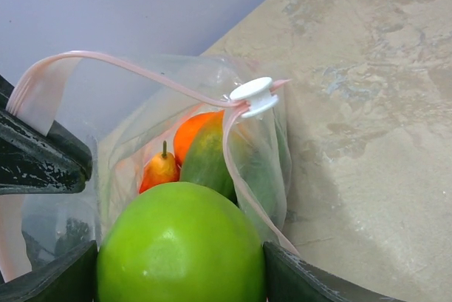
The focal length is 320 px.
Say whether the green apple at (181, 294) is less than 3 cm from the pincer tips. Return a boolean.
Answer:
false
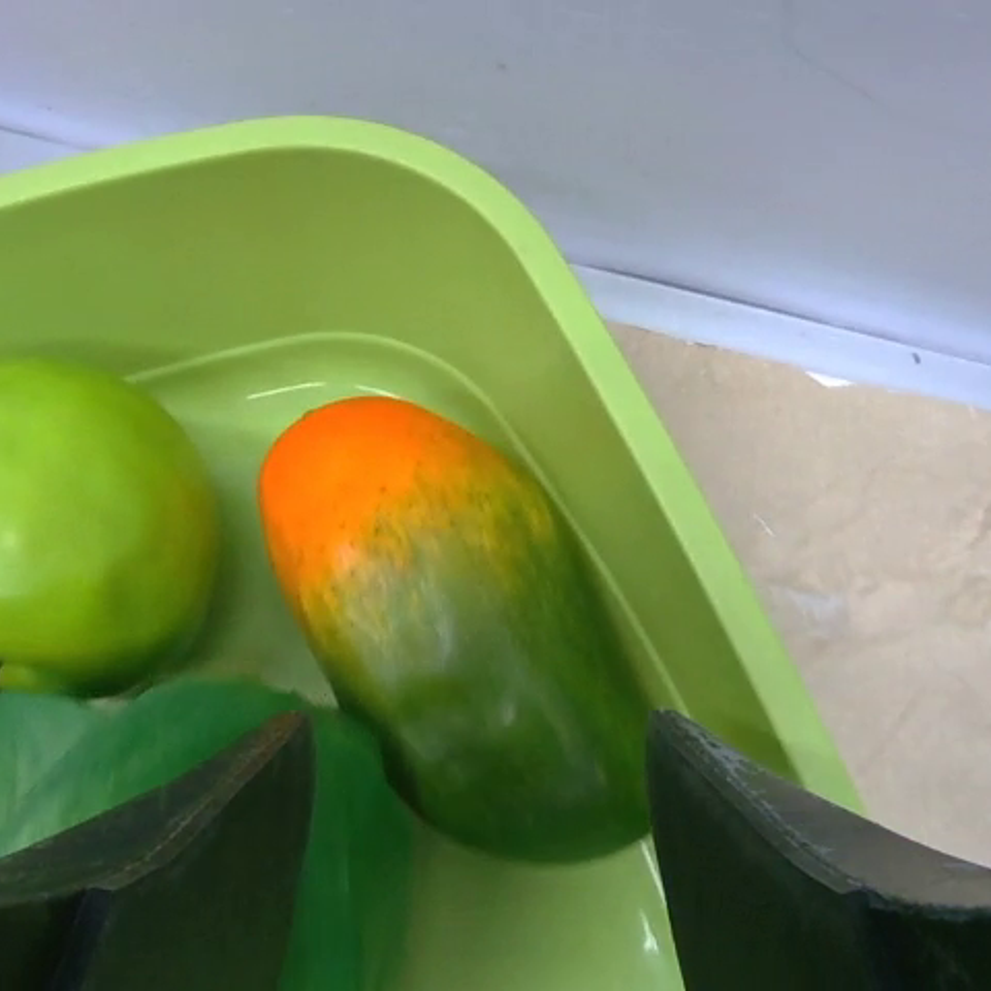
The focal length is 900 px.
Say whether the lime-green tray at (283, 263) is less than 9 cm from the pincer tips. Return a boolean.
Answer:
false
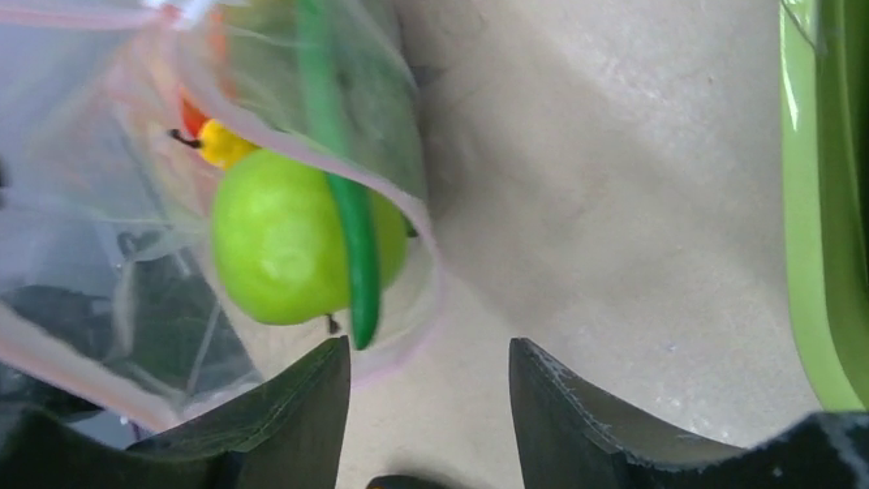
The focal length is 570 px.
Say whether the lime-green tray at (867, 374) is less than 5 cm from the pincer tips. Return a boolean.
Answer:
false
